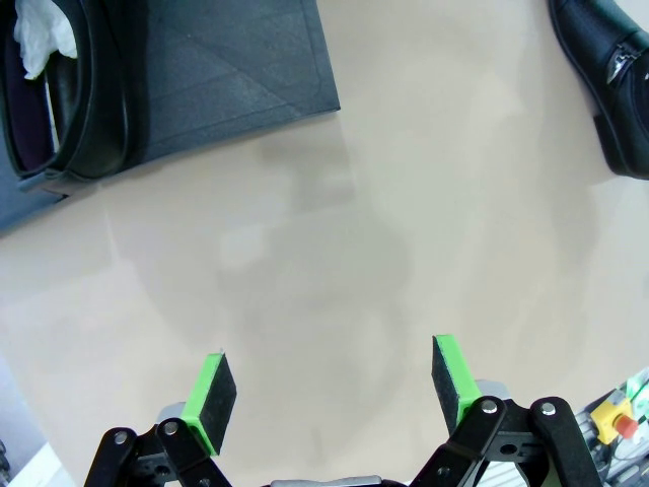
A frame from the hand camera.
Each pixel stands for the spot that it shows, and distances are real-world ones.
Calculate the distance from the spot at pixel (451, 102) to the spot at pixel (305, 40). 14.8 centimetres
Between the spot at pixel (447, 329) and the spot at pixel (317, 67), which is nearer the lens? the spot at pixel (317, 67)
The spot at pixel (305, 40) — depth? 21.3 centimetres
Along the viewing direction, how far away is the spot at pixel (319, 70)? 22.2 centimetres
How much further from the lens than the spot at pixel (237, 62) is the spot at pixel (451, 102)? 7.9 centimetres
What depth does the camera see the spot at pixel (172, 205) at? 29.6 centimetres
